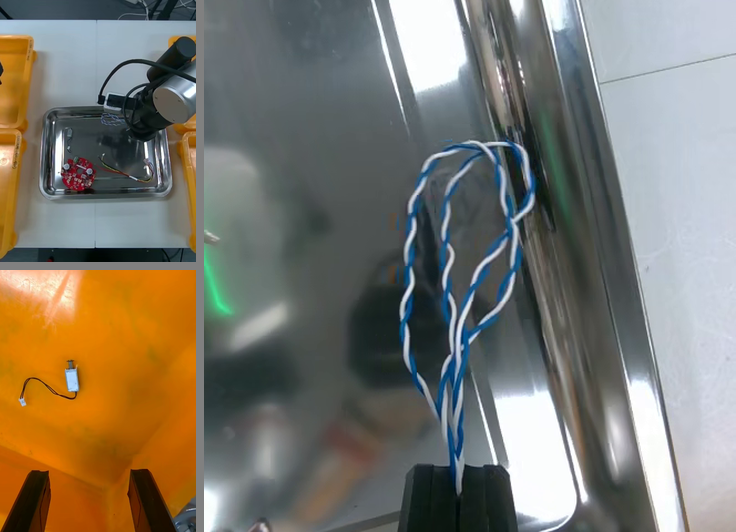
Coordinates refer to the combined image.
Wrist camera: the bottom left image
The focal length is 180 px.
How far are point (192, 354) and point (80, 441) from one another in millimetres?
145

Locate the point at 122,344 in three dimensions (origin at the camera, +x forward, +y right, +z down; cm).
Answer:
(16.2, 2.2, -5.2)

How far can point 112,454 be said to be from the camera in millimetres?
211

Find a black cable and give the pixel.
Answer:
(46, 385)

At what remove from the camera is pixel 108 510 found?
0.211m

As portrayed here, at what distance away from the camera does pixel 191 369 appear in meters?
0.173

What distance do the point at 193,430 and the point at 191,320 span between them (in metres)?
0.097

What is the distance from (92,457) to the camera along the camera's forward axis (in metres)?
0.212

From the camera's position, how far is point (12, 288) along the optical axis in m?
0.140

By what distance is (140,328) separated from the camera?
157mm

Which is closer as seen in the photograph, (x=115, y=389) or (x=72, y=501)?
(x=115, y=389)

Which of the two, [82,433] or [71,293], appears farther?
[82,433]

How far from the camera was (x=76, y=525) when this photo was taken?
18.1 cm

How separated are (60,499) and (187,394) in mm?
172

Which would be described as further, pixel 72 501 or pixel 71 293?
pixel 72 501

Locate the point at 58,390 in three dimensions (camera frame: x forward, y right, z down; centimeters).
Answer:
(17.8, -4.0, -1.0)

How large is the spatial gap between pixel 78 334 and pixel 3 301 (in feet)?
0.226

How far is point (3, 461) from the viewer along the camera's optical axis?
0.636 feet
